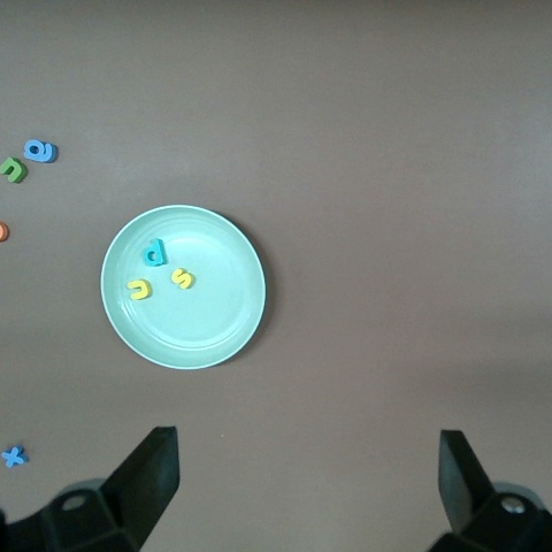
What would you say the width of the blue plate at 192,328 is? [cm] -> 19.8 cm
